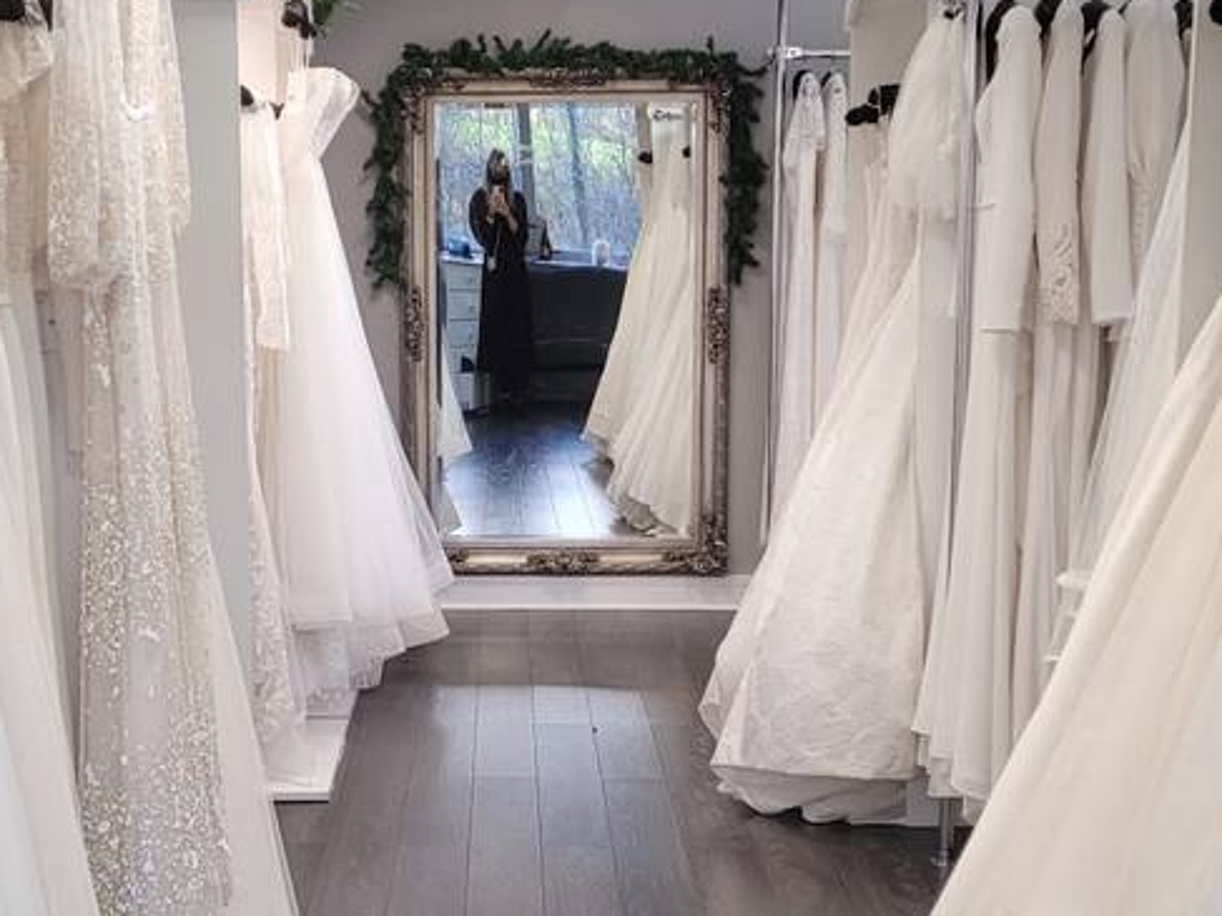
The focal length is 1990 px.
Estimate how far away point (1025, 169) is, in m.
3.849
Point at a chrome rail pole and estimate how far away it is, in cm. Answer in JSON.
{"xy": [967, 217], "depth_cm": 390.3}
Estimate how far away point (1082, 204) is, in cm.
387.4
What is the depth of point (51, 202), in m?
2.851
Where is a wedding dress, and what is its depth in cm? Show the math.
Location: (846, 535)
Edge pixels: (794, 806), (944, 23)
Span in the image = √((944 - 794)² + (806 - 23)²) = 797 px
Actual span ≈ 170.6 cm
Depth = focal length · actual span / span in the image = 1990 · 170.6 / 797 = 426.0 cm
